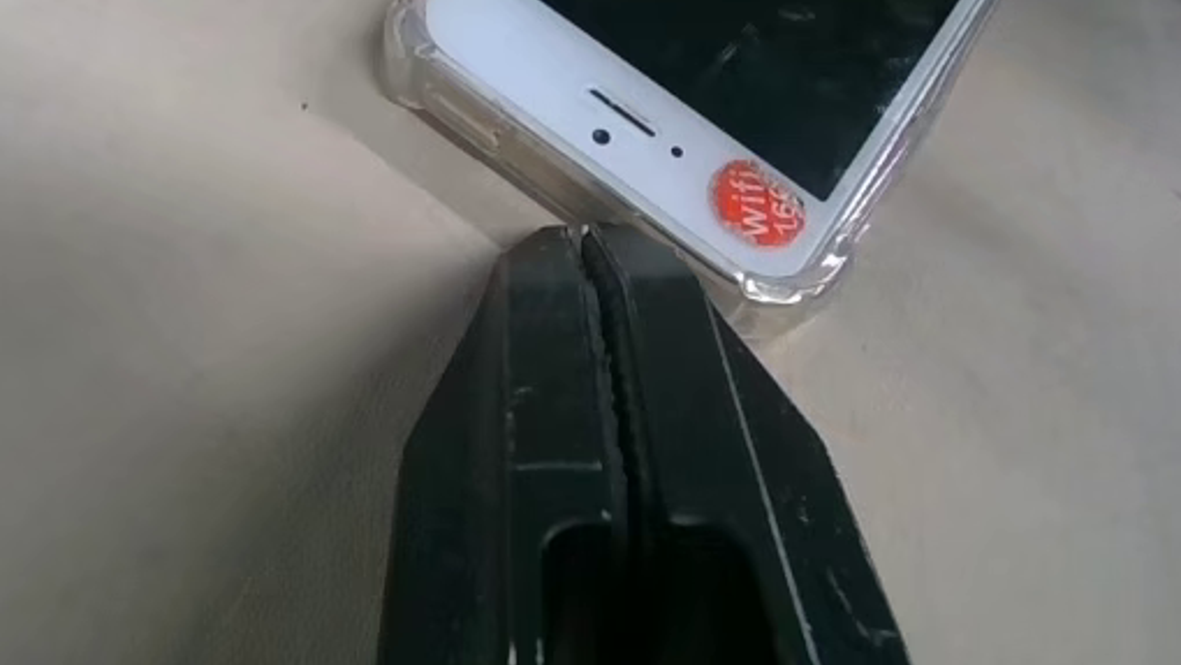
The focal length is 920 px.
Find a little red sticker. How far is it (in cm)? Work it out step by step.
Position in the image: (760, 205)
Edge pixels: (715, 178), (797, 237)
Span in pixels = √((797 - 715)² + (237 - 178)²) = 101 px
Real span ≈ 1.2 cm
Distance from the camera = focal length · real span / span in pixels = 920 · 1.2 / 101 = 10.9 cm
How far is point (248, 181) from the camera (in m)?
0.10
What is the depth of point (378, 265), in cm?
10.1
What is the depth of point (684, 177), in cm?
10.5
